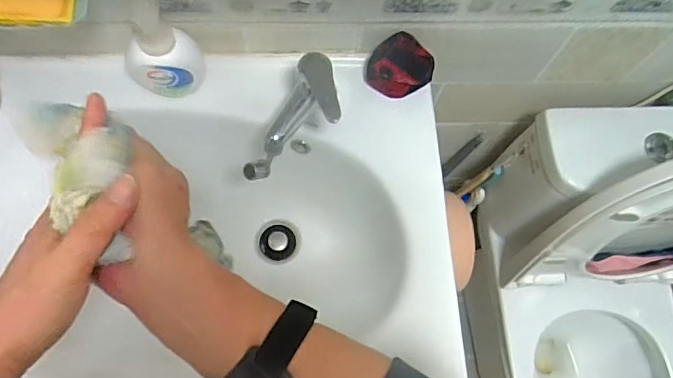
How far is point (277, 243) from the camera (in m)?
0.815
